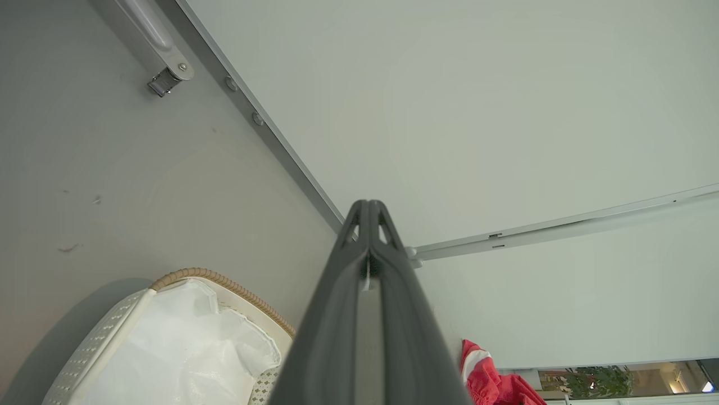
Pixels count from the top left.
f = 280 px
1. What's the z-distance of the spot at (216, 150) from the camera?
That's 60.6 cm.
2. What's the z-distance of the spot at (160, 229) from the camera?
That's 46.5 cm.
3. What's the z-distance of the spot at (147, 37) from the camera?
That's 44.8 cm.
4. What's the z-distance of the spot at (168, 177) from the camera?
That's 50.0 cm.
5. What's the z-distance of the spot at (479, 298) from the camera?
That's 102.7 cm.
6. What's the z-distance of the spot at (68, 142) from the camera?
That's 38.0 cm.
